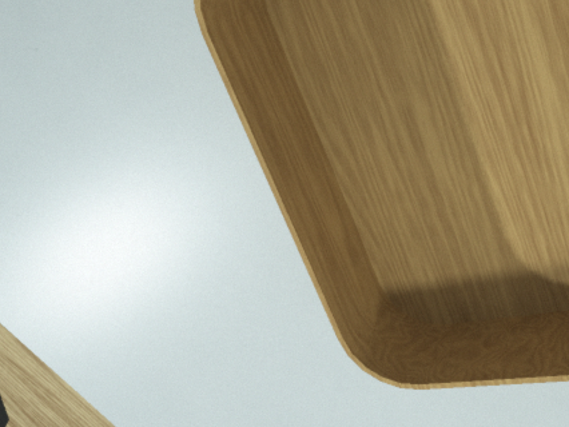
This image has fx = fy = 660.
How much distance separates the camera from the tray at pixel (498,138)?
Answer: Approximately 9.5 inches
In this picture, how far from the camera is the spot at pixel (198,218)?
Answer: Approximately 13.0 inches
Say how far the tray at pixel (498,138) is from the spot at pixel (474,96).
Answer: Approximately 0.7 inches
